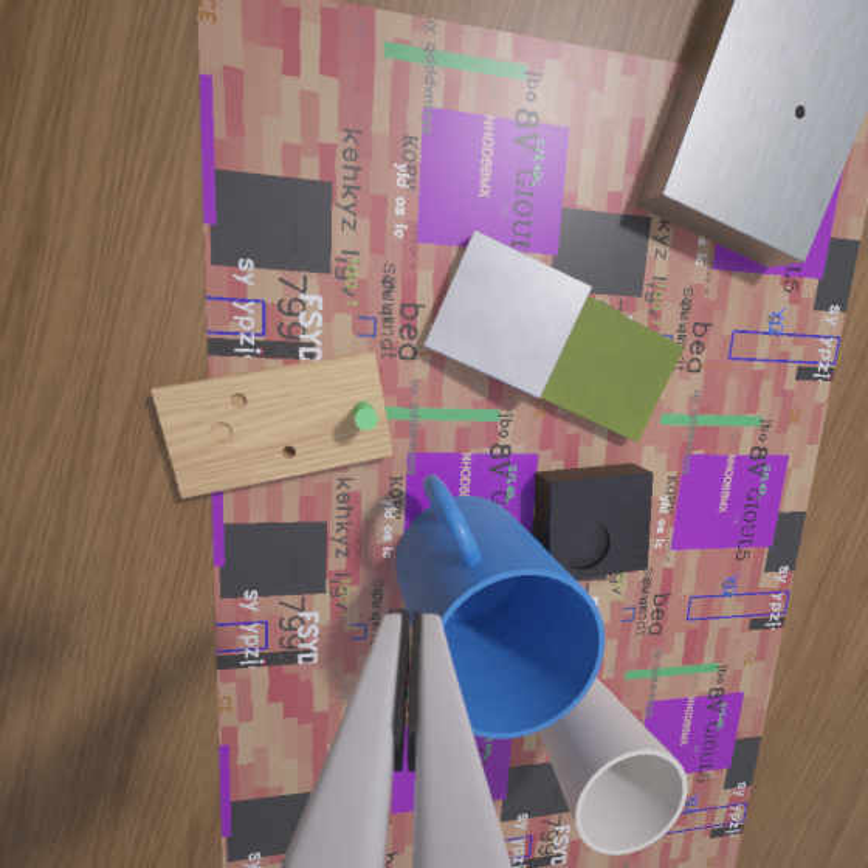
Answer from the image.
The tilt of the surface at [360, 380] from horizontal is 0 degrees.
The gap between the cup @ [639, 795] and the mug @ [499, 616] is 0.042 m.
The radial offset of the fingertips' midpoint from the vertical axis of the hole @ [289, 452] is 0.045 m.
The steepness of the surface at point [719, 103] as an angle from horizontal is 0 degrees.
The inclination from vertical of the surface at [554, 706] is 1 degree.
